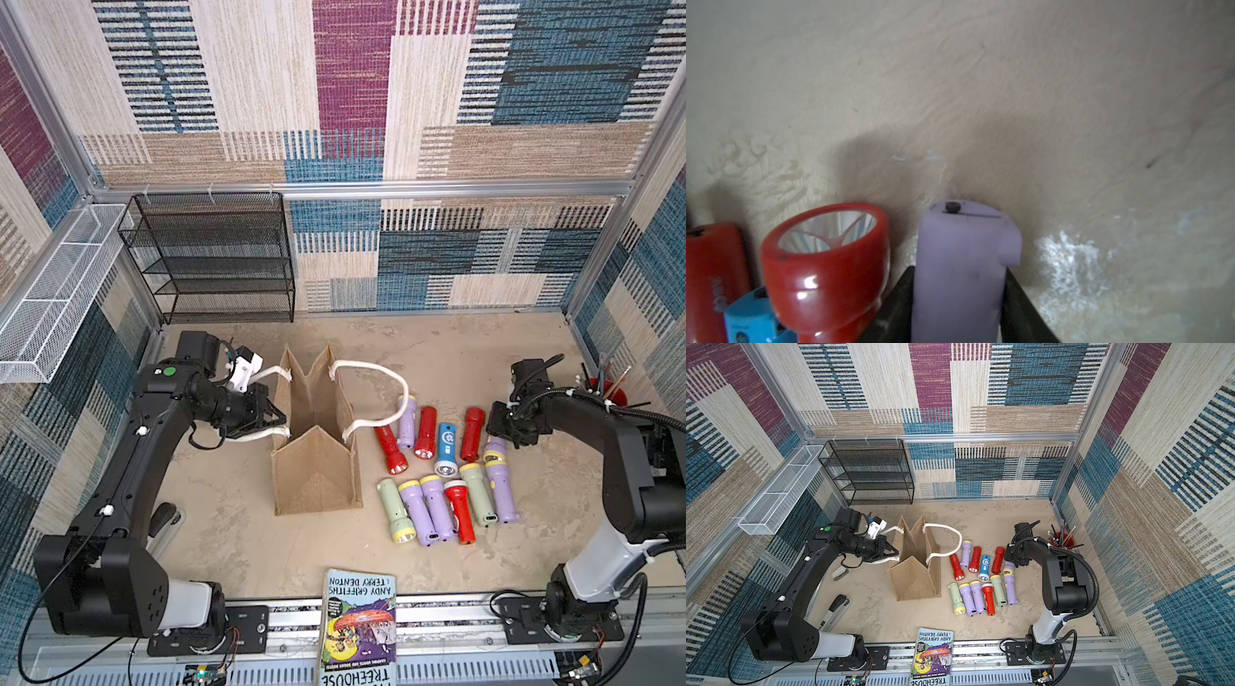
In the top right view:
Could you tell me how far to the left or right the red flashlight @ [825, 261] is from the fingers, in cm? 5 centimetres left.
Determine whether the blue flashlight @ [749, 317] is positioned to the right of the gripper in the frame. No.
